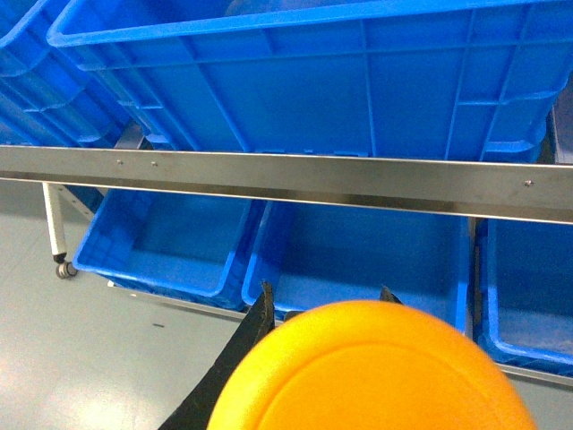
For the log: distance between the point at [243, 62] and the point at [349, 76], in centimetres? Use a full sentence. The distance separating the point at [243, 62] and the point at [349, 76] is roughly 8.2 centimetres.
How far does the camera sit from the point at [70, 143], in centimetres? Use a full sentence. Measured from the camera, the point at [70, 143] is 46.5 centimetres away.
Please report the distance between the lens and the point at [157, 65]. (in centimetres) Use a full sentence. Seen from the camera, the point at [157, 65] lies at a depth of 29.7 centimetres.
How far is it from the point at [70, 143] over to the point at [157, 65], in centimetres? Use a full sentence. The point at [157, 65] lies at a distance from the point at [70, 143] of about 24.7 centimetres.
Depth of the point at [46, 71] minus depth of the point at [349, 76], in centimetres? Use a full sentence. Seen from the camera, the point at [46, 71] lies further off than the point at [349, 76] by about 10.4 centimetres.
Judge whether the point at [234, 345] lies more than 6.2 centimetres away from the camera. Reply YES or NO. YES
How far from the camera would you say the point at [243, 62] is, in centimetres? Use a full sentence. Relative to the camera, the point at [243, 62] sits at a depth of 27.4 centimetres.
